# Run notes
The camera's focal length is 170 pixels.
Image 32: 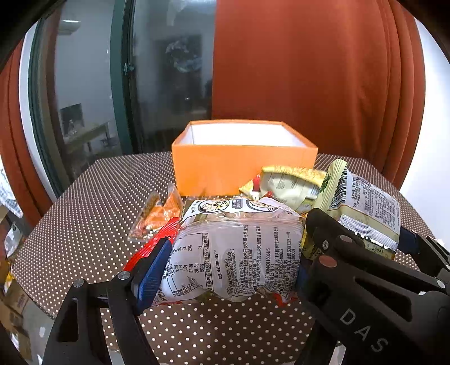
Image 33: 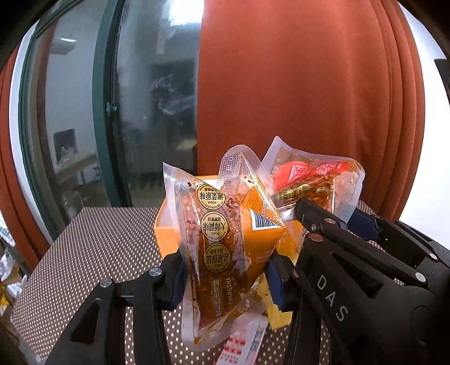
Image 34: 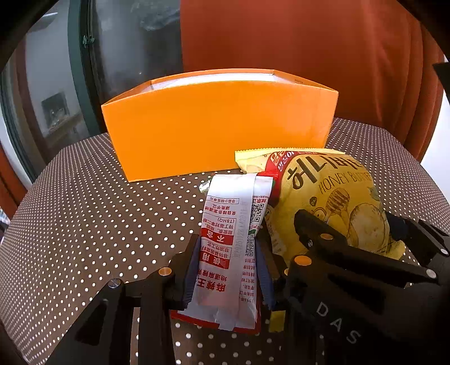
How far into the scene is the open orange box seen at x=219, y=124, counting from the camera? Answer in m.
about 0.19 m
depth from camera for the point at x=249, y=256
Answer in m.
about 0.11 m
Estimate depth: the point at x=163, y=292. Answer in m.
about 0.06 m
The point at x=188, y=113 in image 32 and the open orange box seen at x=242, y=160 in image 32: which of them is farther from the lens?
the point at x=188, y=113 in image 32
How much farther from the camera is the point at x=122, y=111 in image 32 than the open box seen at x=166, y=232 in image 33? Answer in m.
0.29 m
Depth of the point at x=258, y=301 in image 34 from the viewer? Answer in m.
about 0.09 m
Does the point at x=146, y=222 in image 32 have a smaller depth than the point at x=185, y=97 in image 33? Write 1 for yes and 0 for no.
1
